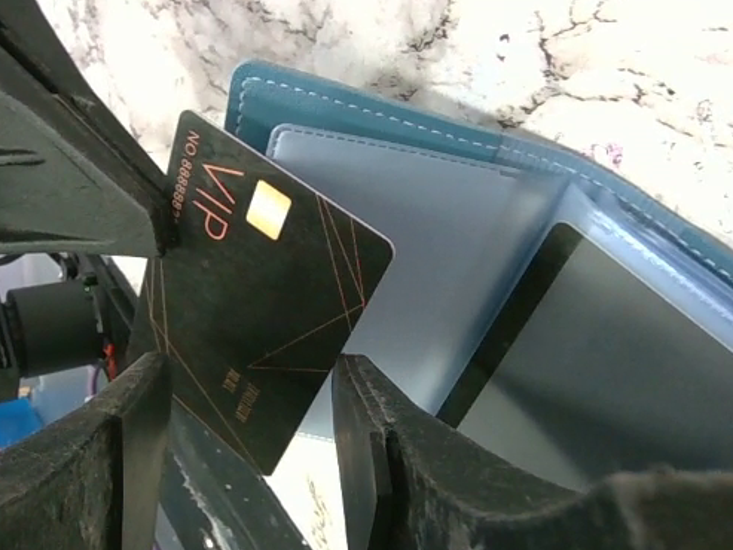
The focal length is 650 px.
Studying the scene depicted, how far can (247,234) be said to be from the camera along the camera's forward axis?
13.6 centimetres

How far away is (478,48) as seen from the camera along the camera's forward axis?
0.161 meters

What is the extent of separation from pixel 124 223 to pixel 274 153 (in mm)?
43

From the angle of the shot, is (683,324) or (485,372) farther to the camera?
(485,372)

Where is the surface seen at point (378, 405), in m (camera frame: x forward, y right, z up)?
(0.107, 0.002, -0.021)

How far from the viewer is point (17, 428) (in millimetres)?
712

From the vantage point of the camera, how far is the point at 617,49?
135mm

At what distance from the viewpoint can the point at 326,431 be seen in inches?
6.64

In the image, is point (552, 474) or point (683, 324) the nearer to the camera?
point (683, 324)

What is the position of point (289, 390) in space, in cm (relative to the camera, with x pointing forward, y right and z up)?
(15.1, -1.9, -2.7)

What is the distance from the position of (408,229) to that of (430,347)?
0.032 metres

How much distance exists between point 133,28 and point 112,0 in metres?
0.035

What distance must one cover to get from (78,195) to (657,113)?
0.124 m

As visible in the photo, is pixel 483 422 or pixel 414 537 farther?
pixel 483 422

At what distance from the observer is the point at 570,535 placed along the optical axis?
0.130 ft

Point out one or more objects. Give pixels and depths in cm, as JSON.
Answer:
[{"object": "teal-blue folding card holder", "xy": [451, 251], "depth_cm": 14.2}, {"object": "dark rectangle", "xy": [629, 370], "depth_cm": 13.0}, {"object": "black plastic credit card", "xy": [272, 296], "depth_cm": 14.1}]

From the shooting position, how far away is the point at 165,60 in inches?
12.08

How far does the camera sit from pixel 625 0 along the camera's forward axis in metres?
0.133
